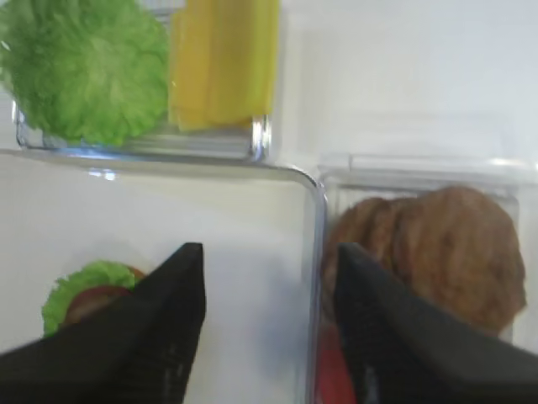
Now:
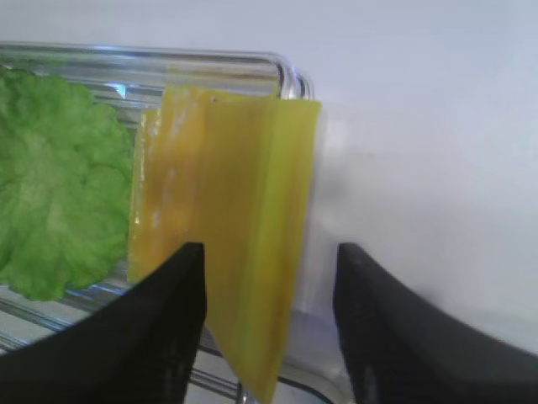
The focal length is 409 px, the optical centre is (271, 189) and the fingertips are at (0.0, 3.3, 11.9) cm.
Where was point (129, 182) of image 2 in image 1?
[165, 61]
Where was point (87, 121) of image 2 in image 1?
[134, 24]
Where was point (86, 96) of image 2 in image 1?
[134, 6]
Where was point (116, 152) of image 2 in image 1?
[155, 42]
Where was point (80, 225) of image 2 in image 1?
[133, 94]
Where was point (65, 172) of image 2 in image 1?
[120, 60]
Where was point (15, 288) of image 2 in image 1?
[88, 141]
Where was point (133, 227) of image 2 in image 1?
[171, 89]
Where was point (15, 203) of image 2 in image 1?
[85, 85]
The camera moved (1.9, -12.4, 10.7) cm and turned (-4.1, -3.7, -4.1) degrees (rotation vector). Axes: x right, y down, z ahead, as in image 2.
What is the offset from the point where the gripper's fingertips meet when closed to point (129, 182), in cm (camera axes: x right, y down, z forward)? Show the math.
In image 1: (165, 61)
Lens distortion: small
Without the rotation = (165, 61) rotated by (4.1, 3.7, 4.1) degrees = (201, 24)
Disparity in y = 24 - 182 = -158 px
Pixels from centre = 24 - 189 = -165 px
Depth = (focal length · move down - pixels from centre · move ahead) / disparity = (409 · (-12.4) - (-165) · 10.7) / (-158) = (-5071.6 - (-1765.5)) / (-158) = -3306.1 / (-158) = 20.9 cm
Right of the camera = (x - centre x) · depth / focal length = (129 - 271) · 20.9 / 409 = -7.3 cm
Down from the camera = (y - centre y) · depth / focal length = (182 - 189) · 20.9 / 409 = -0.4 cm
From the fingertips = (right, down, depth) - fingertips = (-7.3, -0.4, 20.9) - (0.0, 3.3, 11.9) = (-7.3, -3.7, 9.0) cm
Between the fingers? no
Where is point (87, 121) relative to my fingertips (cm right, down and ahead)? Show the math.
In image 1: (134, 24)
Lens distortion: small
Without the rotation = (134, 24) rotated by (4.1, 3.7, 4.1) degrees = (172, -16)
Disparity in y = -16 - 121 = -137 px
Pixels from centre = -16 - 189 = -205 px
Depth = (focal length · move down - pixels from centre · move ahead) / disparity = (409 · (-12.4) - (-205) · 10.7) / (-137) = (-5071.6 - (-2193.5)) / (-137) = -2878.1 / (-137) = 21.0 cm
Right of the camera = (x - centre x) · depth / focal length = (87 - 271) · 21.0 / 409 = -9.4 cm
Down from the camera = (y - centre y) · depth / focal length = (121 - 189) · 21.0 / 409 = -3.5 cm
From the fingertips = (right, down, depth) - fingertips = (-9.4, -3.5, 21.0) - (0.0, 3.3, 11.9) = (-9.4, -6.8, 9.1) cm
Between the fingers? no
